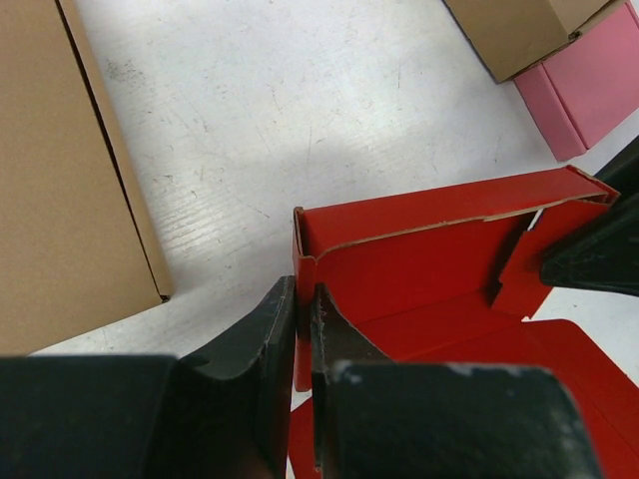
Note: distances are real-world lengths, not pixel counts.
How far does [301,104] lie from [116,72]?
0.113 m

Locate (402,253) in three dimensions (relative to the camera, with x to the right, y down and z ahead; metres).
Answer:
(0.037, 0.004, 0.169)

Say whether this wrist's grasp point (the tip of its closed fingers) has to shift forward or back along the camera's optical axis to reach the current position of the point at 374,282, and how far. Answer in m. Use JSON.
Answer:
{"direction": "forward", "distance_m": 0.025}

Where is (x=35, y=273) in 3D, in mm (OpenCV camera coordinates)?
(-115, 12, 158)

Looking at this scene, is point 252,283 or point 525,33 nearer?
point 252,283

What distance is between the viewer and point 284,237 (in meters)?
0.255

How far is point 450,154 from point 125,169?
22.8 cm

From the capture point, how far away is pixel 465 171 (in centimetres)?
30.2

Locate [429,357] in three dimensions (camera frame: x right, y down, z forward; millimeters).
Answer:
(51, 52, 178)

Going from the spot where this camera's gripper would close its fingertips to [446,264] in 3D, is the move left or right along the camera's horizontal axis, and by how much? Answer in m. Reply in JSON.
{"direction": "right", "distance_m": 0.066}

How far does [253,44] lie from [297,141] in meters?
0.069

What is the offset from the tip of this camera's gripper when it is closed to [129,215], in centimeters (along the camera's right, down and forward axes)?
(-7.7, -3.0, 2.1)

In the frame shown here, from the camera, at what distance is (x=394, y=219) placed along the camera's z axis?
13.4 centimetres

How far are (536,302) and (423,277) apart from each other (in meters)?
0.061

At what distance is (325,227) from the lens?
0.130 metres

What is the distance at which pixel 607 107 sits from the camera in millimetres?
315

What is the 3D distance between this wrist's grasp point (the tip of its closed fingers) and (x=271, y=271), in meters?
0.104

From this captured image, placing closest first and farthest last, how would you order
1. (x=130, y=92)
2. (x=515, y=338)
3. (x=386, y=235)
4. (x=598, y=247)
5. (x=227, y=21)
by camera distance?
1. (x=386, y=235)
2. (x=598, y=247)
3. (x=515, y=338)
4. (x=130, y=92)
5. (x=227, y=21)

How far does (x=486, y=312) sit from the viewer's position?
0.196 meters

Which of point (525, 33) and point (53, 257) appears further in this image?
point (525, 33)

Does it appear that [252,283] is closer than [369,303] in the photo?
No

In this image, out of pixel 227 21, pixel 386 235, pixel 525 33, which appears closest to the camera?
pixel 386 235

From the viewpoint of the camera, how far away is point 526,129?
323 mm

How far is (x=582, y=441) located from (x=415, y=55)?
31.0 centimetres

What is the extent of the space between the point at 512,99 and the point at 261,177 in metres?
0.222

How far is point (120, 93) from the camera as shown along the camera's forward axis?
0.750 feet

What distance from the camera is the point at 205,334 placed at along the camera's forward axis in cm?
23.7
